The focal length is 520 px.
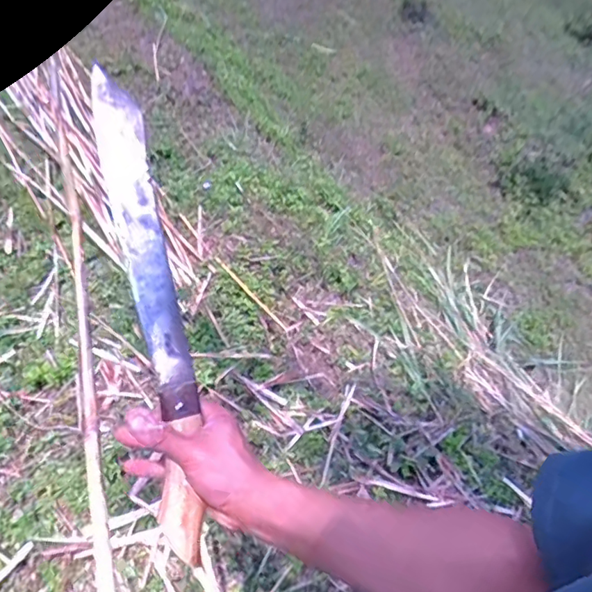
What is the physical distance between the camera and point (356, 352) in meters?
2.099

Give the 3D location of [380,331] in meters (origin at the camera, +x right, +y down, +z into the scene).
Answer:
(0.366, 0.155, 2.274)

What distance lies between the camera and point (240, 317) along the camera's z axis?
1926 millimetres

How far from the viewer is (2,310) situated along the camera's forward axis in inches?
77.79

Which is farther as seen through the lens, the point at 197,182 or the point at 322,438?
the point at 197,182

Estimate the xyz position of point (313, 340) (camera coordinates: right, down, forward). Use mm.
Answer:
(69, 171, 2031)

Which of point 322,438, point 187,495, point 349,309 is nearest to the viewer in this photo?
point 187,495

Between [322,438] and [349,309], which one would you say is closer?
[322,438]

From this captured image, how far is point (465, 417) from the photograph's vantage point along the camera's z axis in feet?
6.287

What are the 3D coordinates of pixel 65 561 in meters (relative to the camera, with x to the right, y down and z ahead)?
(-0.561, 0.646, 1.277)

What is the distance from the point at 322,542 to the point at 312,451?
4.011 feet

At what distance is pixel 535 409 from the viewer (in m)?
2.627

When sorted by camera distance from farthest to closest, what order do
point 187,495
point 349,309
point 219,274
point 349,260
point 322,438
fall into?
point 349,260
point 349,309
point 219,274
point 322,438
point 187,495

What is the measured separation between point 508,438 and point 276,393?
92.2cm

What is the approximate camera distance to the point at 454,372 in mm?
2456

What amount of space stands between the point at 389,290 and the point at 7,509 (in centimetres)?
191.7

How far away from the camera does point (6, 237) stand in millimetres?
2217

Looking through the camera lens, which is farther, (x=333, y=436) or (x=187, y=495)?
(x=333, y=436)

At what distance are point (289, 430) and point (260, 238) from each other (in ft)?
2.886

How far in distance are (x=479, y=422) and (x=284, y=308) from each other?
840 millimetres

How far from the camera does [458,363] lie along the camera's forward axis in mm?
2613

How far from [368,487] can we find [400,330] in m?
0.970

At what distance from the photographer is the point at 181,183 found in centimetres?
255.4
